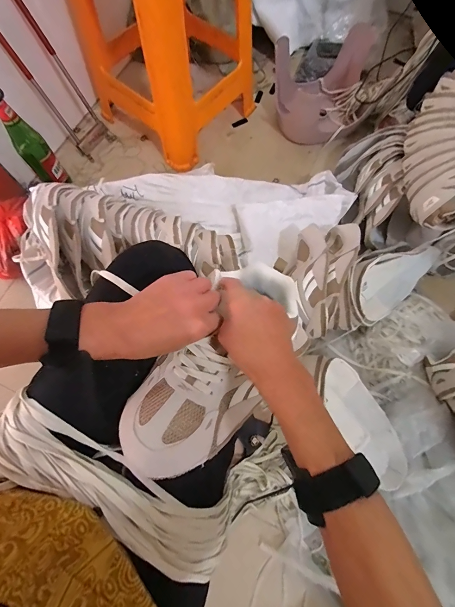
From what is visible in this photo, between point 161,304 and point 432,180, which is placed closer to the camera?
point 161,304

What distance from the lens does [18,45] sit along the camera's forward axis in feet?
2.534

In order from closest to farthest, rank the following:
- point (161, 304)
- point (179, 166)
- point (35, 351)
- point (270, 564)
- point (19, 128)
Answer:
point (35, 351) < point (161, 304) < point (270, 564) < point (19, 128) < point (179, 166)

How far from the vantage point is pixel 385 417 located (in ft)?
2.063

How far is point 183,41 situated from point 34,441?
0.799 metres

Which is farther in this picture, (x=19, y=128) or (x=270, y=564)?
(x=19, y=128)

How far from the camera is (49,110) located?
79.0 cm

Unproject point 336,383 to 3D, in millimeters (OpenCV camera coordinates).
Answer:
(257, 189, 690)

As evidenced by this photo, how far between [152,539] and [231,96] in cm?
101.1

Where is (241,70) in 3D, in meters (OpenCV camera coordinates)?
(0.040, -0.654, 0.826)

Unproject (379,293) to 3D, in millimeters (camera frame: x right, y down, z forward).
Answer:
(387, -25, 748)

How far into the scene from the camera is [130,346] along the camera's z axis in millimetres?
254

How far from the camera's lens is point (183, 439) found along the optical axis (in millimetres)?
305

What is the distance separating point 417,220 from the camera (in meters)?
0.649

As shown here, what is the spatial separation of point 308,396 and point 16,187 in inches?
42.96

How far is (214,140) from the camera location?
3.271 ft

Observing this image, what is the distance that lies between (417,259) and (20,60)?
119.4 centimetres

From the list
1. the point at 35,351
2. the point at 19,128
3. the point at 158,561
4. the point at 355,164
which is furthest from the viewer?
the point at 355,164

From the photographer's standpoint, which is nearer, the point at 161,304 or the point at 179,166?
the point at 161,304

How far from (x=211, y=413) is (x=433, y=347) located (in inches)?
23.04

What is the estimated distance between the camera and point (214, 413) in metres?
0.325

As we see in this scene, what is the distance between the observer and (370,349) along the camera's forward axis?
70.0 cm

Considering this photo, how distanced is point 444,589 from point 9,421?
696mm
